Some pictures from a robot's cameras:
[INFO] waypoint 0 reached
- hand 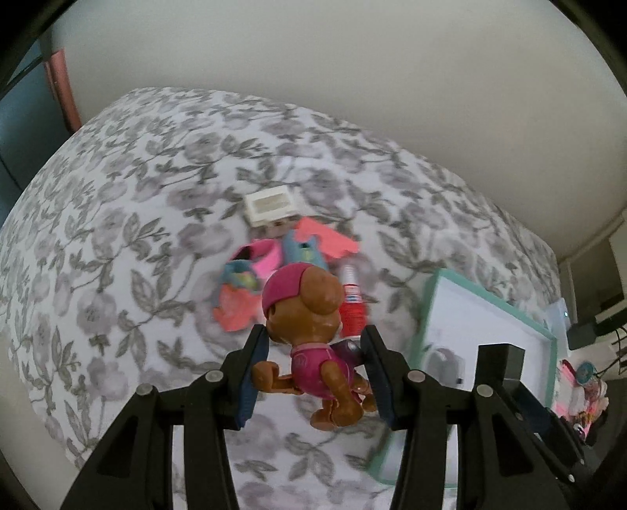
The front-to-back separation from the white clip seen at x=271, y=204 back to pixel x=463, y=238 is 5.6 cm.
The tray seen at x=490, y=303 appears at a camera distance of 24.7 cm.
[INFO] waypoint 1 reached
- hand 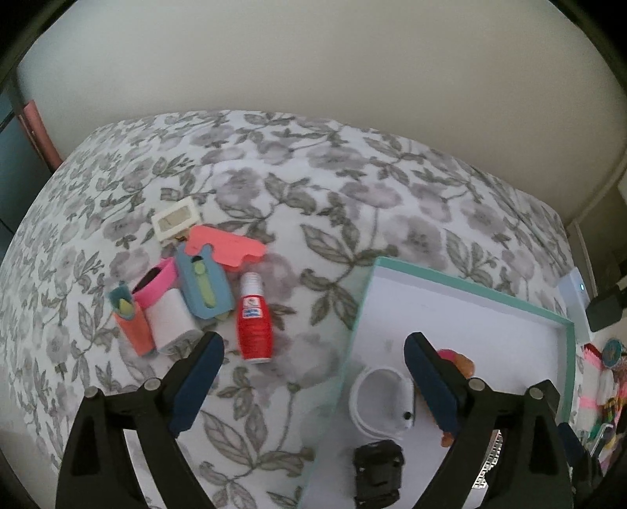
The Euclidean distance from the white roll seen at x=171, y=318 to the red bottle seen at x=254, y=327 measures 7.1 cm.
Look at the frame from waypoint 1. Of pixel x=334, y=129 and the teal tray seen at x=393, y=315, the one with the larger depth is pixel x=334, y=129.
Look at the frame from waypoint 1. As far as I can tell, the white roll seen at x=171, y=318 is 16.9 cm from the camera.
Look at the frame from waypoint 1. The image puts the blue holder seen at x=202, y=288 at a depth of 18.6 cm.
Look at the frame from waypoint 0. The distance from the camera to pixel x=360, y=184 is 31.7 cm.
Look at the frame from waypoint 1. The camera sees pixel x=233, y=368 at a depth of 17.8 cm.
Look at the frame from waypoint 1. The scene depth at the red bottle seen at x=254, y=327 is 17.6 cm.
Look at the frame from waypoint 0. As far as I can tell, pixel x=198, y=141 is 32.4 cm from the camera.
